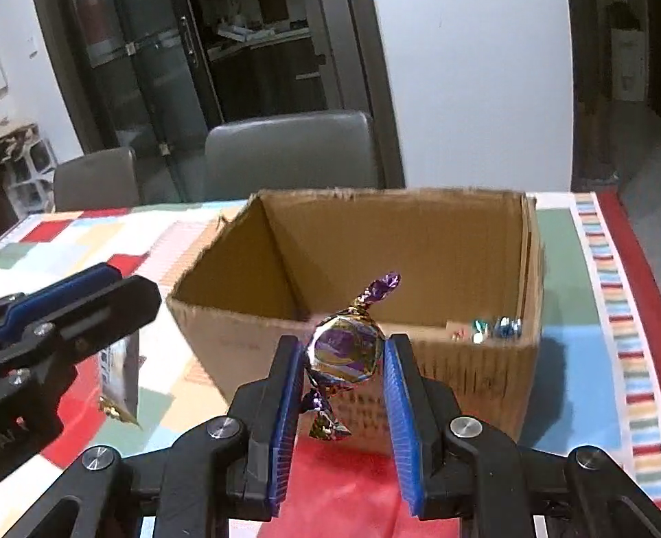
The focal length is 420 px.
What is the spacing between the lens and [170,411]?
1.261 ft

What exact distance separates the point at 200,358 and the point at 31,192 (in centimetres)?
223.8

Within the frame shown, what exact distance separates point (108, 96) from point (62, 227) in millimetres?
1206

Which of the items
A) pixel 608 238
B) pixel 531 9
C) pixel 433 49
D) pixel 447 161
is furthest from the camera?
pixel 447 161

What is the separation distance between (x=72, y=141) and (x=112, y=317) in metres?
2.21

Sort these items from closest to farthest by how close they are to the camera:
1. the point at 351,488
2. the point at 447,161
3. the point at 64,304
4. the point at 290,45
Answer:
1. the point at 64,304
2. the point at 351,488
3. the point at 447,161
4. the point at 290,45

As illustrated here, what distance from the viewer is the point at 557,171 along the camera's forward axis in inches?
48.95

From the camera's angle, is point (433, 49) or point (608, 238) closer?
point (608, 238)

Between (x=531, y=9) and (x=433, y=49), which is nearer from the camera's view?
(x=531, y=9)

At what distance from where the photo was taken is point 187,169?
186.9 cm

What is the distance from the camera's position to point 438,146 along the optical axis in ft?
4.38

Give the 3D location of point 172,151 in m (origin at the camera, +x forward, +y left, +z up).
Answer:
(1.826, 0.741, 0.535)

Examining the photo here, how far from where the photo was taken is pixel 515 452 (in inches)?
2.83

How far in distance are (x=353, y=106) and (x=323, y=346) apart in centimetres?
153.3

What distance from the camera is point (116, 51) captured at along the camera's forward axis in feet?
5.09

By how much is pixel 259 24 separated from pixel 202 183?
2.44m

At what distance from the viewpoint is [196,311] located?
10.09 inches

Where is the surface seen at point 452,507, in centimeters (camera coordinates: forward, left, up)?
(6.9, -2.2, -4.5)

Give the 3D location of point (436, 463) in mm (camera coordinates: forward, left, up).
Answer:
(74, -20, -38)

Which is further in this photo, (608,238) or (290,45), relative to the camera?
(290,45)

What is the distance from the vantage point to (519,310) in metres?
0.33

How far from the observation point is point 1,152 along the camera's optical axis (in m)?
1.69

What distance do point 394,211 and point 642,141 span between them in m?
2.62
